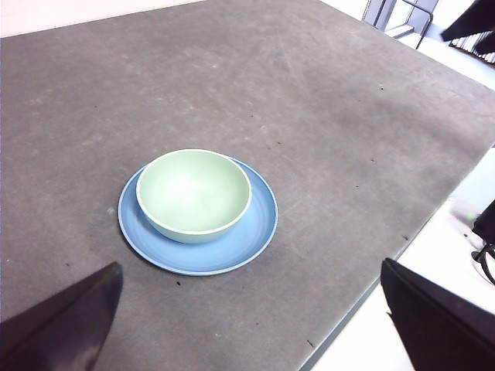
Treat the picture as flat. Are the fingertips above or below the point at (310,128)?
The fingertips appear below the point at (310,128) in the picture.

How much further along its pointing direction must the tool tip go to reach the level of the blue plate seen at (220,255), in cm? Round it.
I'd say 27 cm.

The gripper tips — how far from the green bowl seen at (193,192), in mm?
Looks like 369 mm.

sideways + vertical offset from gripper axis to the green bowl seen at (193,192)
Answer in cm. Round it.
The gripper should go 8 cm left and 11 cm down.

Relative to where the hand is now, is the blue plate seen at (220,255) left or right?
The answer is left.

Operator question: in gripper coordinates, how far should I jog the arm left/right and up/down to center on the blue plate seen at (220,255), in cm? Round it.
Go 4 cm left and 16 cm down.

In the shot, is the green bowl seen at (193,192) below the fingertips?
No.

